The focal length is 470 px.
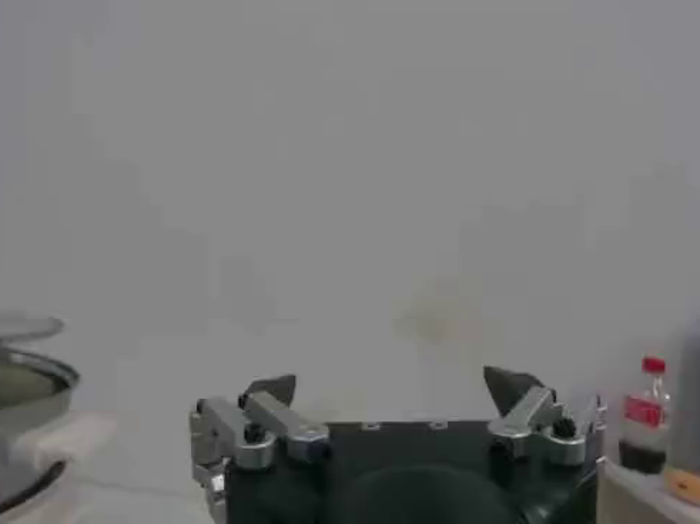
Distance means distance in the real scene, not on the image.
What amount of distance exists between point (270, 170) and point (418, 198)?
0.232m

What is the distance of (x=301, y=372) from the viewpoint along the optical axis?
0.710 metres

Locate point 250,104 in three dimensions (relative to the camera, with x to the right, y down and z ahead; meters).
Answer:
(-0.153, -0.242, 0.725)

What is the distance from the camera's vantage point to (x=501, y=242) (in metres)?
0.718

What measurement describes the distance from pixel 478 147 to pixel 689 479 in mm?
544

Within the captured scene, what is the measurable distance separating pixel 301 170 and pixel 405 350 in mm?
320

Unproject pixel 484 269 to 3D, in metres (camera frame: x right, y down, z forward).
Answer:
(0.209, 0.012, 0.716)

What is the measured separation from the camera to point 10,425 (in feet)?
1.098

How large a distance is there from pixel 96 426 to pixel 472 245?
1.779 feet

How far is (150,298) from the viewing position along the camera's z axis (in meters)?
0.722

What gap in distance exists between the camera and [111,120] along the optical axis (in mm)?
729

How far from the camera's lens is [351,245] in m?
0.716

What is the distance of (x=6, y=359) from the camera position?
49.5 cm

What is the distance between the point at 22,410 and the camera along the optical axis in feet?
1.133

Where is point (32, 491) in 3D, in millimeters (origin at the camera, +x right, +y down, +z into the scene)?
(-242, 175, 358)

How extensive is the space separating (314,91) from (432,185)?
0.233 m

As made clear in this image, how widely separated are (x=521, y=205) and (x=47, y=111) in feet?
2.456

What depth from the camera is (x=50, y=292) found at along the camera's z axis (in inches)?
28.30
